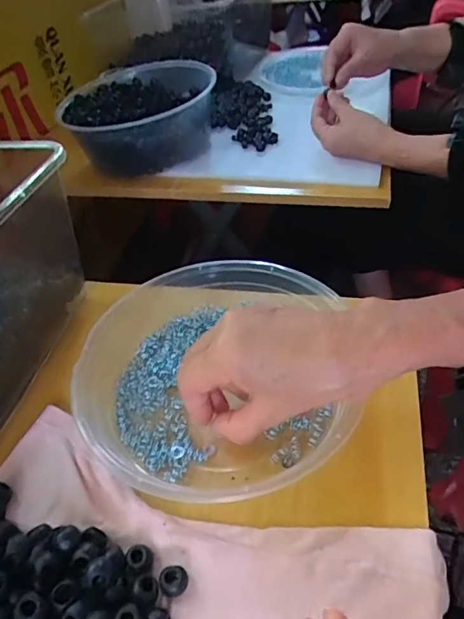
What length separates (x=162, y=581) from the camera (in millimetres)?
260

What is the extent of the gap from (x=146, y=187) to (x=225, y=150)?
130 millimetres

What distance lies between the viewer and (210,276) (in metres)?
0.41

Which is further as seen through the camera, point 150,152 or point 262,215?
point 262,215

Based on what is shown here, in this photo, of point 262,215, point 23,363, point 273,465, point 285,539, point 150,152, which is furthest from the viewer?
point 262,215

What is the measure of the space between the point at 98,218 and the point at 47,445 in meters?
0.58

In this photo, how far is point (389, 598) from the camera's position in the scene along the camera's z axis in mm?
251

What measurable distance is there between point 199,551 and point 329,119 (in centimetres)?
57.5

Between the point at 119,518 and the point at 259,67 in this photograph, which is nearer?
the point at 119,518

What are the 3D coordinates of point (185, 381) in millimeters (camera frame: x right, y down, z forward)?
(-30, 46, 302)

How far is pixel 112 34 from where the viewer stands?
0.92 metres

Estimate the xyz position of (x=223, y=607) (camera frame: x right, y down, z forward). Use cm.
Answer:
(-0.5, 16.0, 25.4)

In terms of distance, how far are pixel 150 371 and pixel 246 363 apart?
12.3 cm

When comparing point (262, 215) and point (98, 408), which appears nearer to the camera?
point (98, 408)

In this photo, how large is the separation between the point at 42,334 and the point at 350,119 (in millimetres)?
483

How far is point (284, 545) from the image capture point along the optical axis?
273 mm

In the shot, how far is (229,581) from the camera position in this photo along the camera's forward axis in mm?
262

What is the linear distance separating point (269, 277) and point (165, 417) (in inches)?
5.64

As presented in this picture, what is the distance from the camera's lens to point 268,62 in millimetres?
889

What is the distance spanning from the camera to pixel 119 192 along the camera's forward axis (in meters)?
0.69

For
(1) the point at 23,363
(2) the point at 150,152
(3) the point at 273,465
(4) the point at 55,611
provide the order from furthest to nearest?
(2) the point at 150,152, (1) the point at 23,363, (3) the point at 273,465, (4) the point at 55,611

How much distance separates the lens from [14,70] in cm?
75.9

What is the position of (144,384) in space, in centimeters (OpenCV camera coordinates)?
(-6.7, 5.7, 36.2)
